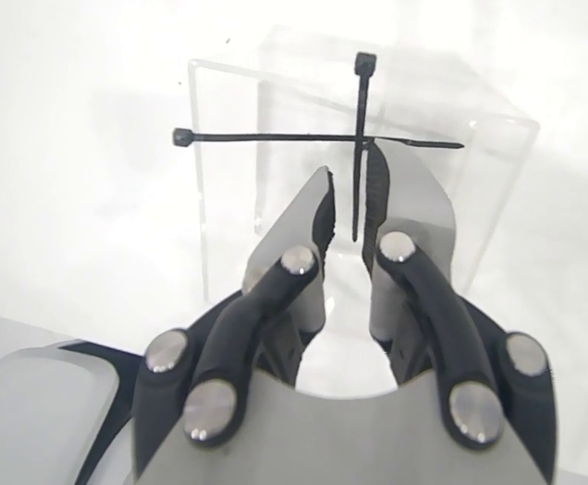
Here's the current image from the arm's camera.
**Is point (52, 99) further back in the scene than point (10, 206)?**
No

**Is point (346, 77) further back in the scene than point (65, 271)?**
No

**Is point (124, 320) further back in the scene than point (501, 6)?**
Yes

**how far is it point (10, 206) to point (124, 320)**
91 millimeters

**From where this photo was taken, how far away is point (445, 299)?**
69 millimeters

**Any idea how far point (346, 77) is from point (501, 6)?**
57 millimeters

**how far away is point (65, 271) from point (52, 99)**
109 millimeters

